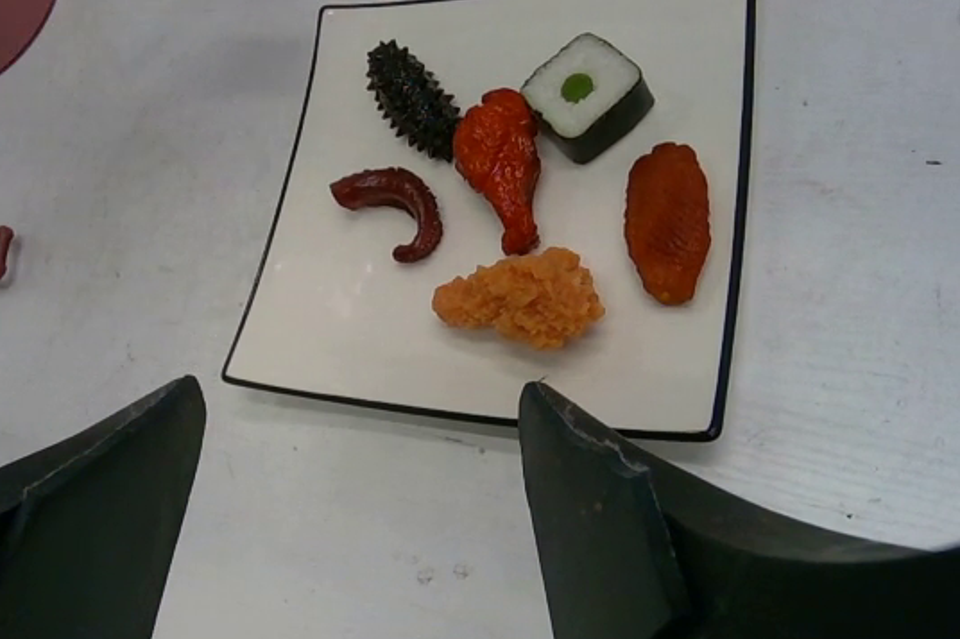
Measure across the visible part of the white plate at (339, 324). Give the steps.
Physical size ≈ 22.0 cm
Edge pixels: (295, 150), (746, 191)
Size in the image = √((746 − 295)² + (191 − 150)²) = 453 px
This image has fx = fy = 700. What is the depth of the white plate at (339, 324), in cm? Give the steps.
Depth = focal length × physical size / size in the image = 700 × 22.0 / 453 = 34.0 cm
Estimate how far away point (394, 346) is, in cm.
31.4
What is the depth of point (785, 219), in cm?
27.3
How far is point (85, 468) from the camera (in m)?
0.10
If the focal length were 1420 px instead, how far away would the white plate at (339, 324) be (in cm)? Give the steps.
Depth = focal length × physical size / size in the image = 1420 × 22.0 / 453 = 69.0 cm
